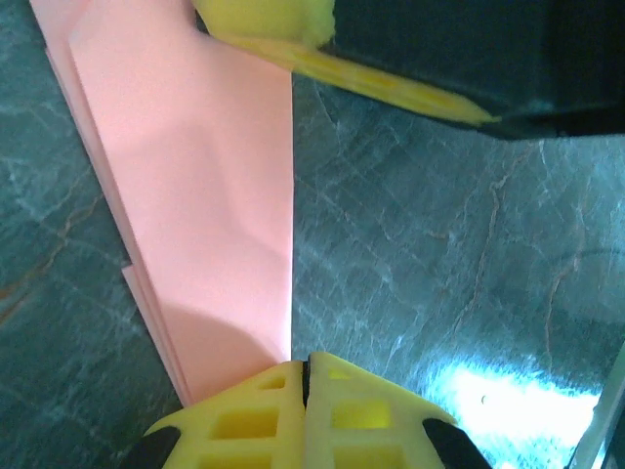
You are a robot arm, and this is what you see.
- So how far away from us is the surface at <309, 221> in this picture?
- 4.0in.
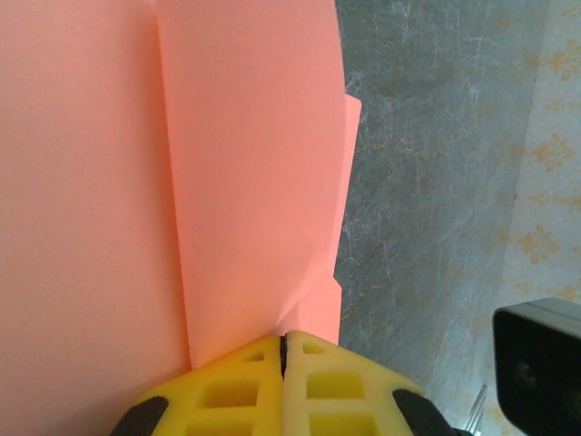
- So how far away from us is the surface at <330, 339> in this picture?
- 4.8in.
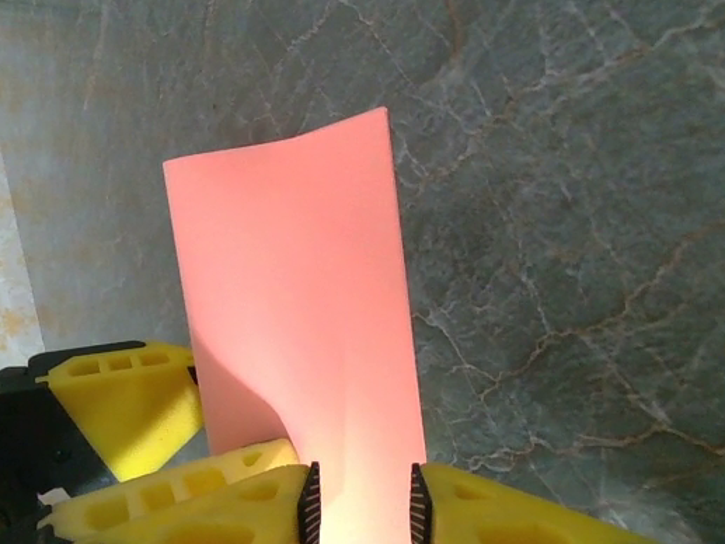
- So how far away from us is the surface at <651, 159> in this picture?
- 3.2in.
